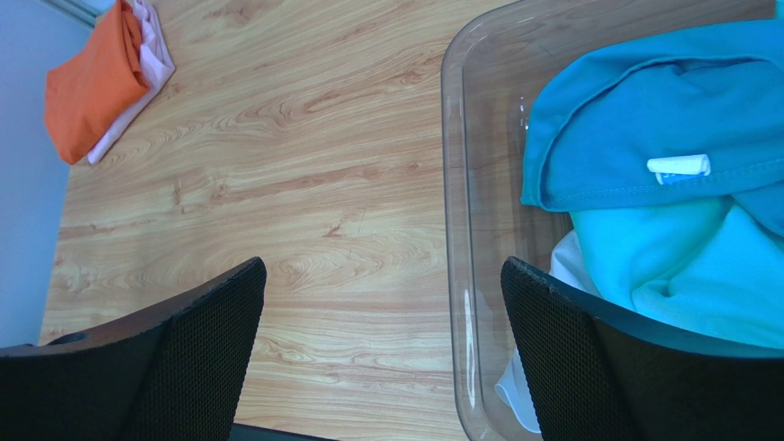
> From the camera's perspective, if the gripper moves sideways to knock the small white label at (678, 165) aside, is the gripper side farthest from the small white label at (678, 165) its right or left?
Left
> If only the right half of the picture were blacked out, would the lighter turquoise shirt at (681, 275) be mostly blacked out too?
Yes
